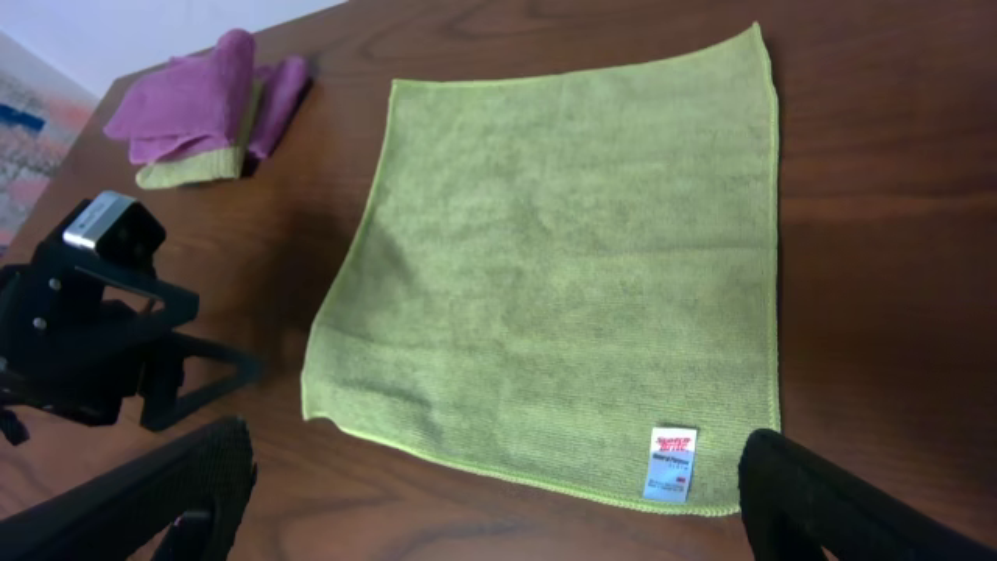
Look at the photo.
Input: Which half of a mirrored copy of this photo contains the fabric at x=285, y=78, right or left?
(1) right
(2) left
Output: 1
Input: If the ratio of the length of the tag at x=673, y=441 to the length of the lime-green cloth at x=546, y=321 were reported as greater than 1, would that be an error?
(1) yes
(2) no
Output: 1
